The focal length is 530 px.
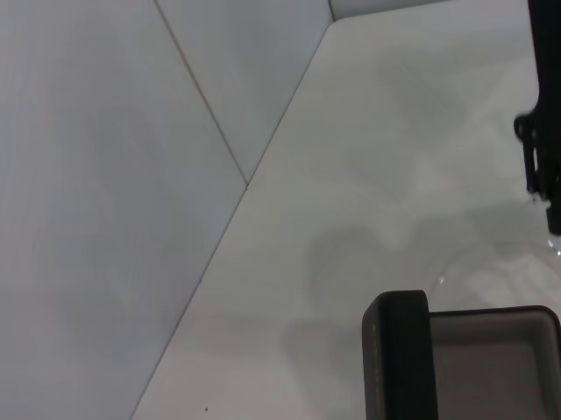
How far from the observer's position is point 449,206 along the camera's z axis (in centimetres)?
52.8

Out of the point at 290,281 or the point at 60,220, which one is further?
the point at 290,281

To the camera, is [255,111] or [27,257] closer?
[27,257]

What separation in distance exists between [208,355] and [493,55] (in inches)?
19.90

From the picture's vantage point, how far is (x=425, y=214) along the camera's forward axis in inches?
20.92

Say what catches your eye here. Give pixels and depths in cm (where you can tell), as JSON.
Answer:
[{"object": "case", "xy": [465, 360]}, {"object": "tiled wall", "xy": [105, 175], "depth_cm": 44.6}]

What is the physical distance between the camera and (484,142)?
57.5 centimetres

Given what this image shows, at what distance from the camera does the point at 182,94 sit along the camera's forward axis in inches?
21.13

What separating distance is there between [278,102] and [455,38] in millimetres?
257

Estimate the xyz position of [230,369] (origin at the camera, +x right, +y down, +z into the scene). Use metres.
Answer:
(-0.040, 0.142, 0.482)

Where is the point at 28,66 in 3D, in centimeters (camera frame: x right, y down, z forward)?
(-17.1, -10.2, 37.5)

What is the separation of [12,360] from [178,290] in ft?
0.620

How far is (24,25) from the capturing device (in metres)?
0.371

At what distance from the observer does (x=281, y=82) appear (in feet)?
2.428

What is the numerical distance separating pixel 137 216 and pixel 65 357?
133 mm

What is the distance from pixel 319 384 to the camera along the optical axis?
1.449ft

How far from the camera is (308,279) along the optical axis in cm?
52.4

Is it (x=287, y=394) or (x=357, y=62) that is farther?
(x=357, y=62)
